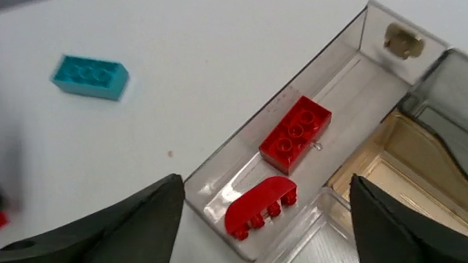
Input: If the gripper pulled the cyan brick at (91, 76) sideways toward itself, which way would the cyan brick at (91, 76) slide, left or right, from the camera's view?
1: left 2: right
Output: 2
Input: If you covered the half of the photo that does show the cyan brick at (91, 76), which half would stay visible, left or right?
1: left 2: right
Output: 2
